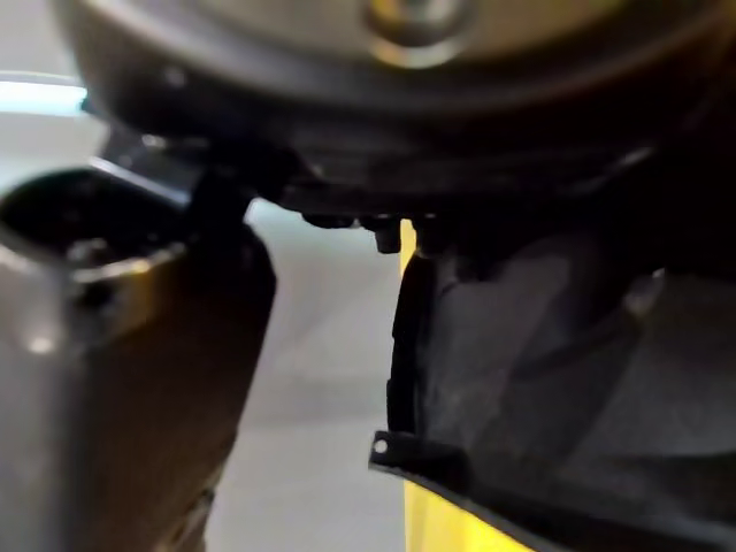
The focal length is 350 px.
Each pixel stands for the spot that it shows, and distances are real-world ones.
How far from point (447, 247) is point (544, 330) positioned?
4.5 cm

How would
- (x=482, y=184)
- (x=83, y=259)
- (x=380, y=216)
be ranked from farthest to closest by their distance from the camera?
(x=380, y=216)
(x=482, y=184)
(x=83, y=259)

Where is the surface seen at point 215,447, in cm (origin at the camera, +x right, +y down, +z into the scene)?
(-3.1, 3.1, 6.7)

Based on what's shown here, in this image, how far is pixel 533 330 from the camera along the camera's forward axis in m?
0.084

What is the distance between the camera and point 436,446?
114 millimetres

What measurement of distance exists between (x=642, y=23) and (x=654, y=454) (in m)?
0.061

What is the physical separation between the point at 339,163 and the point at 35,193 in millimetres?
45

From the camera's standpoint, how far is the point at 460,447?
0.104m

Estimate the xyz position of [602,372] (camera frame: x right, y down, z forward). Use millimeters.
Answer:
(41, 16, 64)

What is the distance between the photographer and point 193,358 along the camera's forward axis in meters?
0.053

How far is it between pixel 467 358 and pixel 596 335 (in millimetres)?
46

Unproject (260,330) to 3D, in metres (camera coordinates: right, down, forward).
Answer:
(-0.022, 0.009, 0.067)

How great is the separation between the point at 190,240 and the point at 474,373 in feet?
0.284

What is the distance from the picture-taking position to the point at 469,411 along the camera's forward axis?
0.106 metres

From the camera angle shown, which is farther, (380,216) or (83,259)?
(380,216)

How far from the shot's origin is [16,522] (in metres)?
0.047

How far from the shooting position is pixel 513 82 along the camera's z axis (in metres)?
0.046

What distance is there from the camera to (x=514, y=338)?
0.091 m

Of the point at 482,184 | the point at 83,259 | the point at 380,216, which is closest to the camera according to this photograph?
the point at 83,259

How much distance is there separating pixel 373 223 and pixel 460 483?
0.269ft

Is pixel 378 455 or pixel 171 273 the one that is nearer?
pixel 171 273

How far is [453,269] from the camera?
116mm

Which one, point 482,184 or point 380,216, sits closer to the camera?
point 482,184
